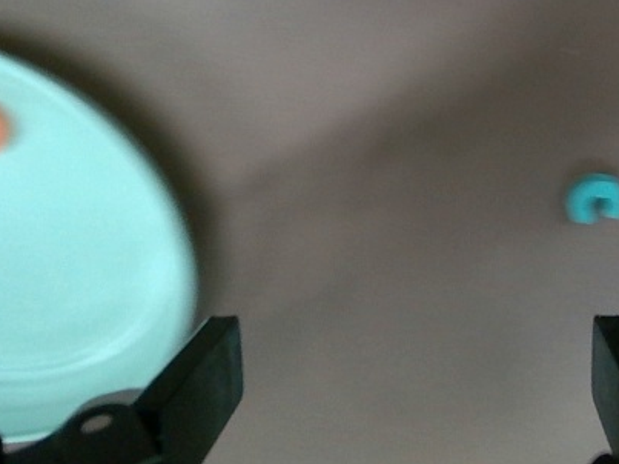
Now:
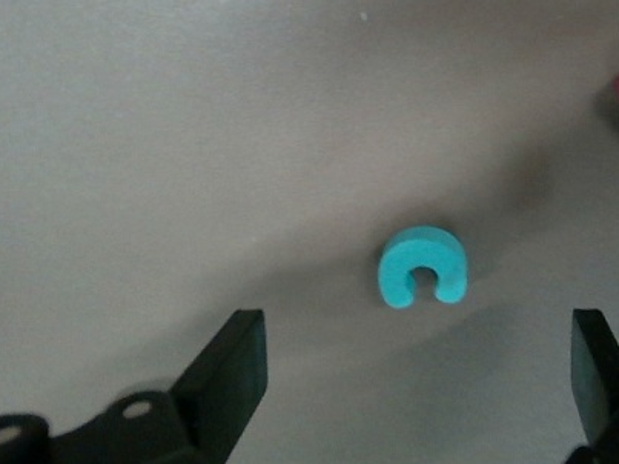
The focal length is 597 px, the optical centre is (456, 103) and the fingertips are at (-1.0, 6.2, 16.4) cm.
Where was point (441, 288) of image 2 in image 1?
[609, 210]
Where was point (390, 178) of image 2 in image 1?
[576, 144]
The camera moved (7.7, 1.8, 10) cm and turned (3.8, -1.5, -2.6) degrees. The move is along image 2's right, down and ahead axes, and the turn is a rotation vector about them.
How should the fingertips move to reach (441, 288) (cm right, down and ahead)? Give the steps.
In image 1: (609, 210)
Lens distortion: small
Without the rotation = (609, 210) rotated by (-3.8, 1.5, 2.6) degrees = (622, 260)
Disparity in x = 622 - 441 = 181 px
Pixels from centre = 622 - 456 = 166 px
Depth = (focal length * move right - pixels from centre * move ahead) / disparity = (597 * 7.7 - 166 * 10) / 181 = (4596.9 - 1660) / 181 = 2936.9 / 181 = 16.2 cm
Right of the camera = (x - centre x) * depth / focal length = (441 - 456) * 16.2 / 597 = -0.4 cm
Down from the camera = (y - centre y) * depth / focal length = (288 - 103) * 16.2 / 597 = 5.0 cm
From the fingertips = (right, down, depth) - fingertips = (-0.4, 5.0, 16.2) - (-1.0, 6.2, 16.4) = (0.6, -1.2, -0.2) cm
Between the fingers? maybe
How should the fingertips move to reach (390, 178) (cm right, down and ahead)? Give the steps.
In image 1: (576, 144)
Lens distortion: small
Without the rotation = (576, 144) rotated by (-3.8, 1.5, 2.6) degrees = (590, 190)
Disparity in x = 590 - 390 = 200 px
Pixels from centre = 590 - 456 = 134 px
Depth = (focal length * move right - pixels from centre * move ahead) / disparity = (597 * 7.7 - 134 * 10) / 200 = (4596.9 - 1340) / 200 = 3256.9 / 200 = 16.3 cm
Right of the camera = (x - centre x) * depth / focal length = (390 - 456) * 16.3 / 597 = -1.8 cm
Down from the camera = (y - centre y) * depth / focal length = (178 - 103) * 16.3 / 597 = 2.0 cm
From the fingertips = (right, down, depth) - fingertips = (-1.8, 2.0, 16.3) - (-1.0, 6.2, 16.4) = (-0.8, -4.2, -0.1) cm
Between the fingers? no
